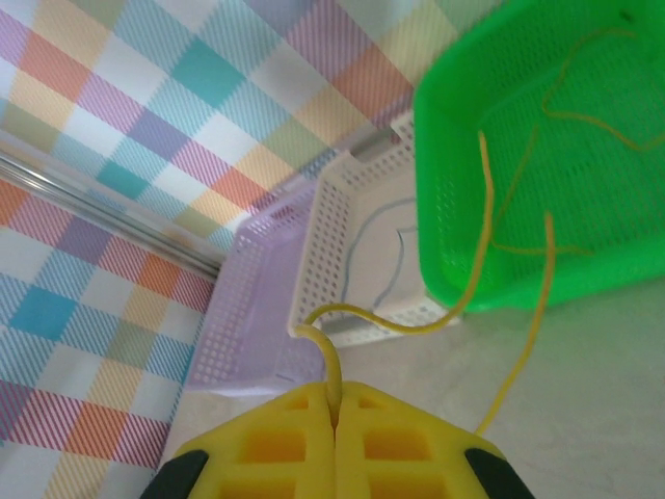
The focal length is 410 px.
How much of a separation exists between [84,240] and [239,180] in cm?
38.2

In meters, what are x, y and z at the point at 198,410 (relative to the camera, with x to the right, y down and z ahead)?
(-0.242, 0.300, 0.766)

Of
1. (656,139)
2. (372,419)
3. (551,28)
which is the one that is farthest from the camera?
(551,28)

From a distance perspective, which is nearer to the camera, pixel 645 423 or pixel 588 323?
pixel 645 423

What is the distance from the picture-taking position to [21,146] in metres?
0.79

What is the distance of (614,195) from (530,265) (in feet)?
0.31

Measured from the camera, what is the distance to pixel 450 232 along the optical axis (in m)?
0.41

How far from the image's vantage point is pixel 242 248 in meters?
0.81

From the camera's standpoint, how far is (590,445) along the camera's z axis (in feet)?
0.99

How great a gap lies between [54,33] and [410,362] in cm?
67.1

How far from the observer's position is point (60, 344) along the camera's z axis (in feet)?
2.56

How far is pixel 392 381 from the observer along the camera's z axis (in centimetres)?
46.6

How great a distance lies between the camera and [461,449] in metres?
0.06

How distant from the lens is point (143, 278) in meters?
0.94

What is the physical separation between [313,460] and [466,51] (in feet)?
1.82

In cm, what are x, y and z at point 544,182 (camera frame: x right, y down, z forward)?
(23.2, -7.3, 43.2)

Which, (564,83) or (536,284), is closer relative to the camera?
(536,284)
